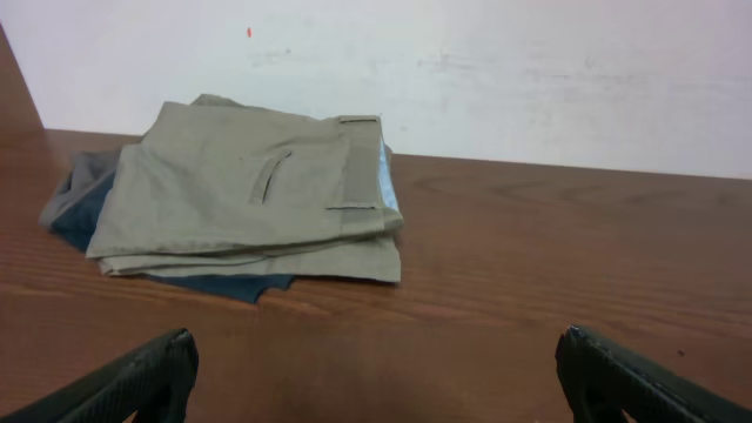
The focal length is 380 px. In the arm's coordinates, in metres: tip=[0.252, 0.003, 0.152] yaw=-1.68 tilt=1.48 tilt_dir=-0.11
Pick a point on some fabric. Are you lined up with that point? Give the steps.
Fabric: pixel (254, 182)
Going straight down, the gripper lands: below the image
Gap right in the image ≈ -0.109 m
Gap up in the image ≈ 0.257 m
Image right, in the arm's axes = (cos(yaw), sin(yaw)) = (cos(-1.68), sin(-1.68)) = (-0.109, -0.994)
Image up, in the arm's axes = (-sin(yaw), cos(yaw)) = (0.994, -0.109)
Move = gap right * image right + gap up * image up = -0.109 * (-0.109, -0.994) + 0.257 * (0.994, -0.109) = (0.267, 0.080) m
Goal = tip + move = (0.252, 0.003) + (0.267, 0.080) = (0.519, 0.083) m
Length of the move = sqrt(0.267^2 + 0.080^2) = 0.279 m
Lined up (within 0.02 m)? 0.279 >= 0.02, so no
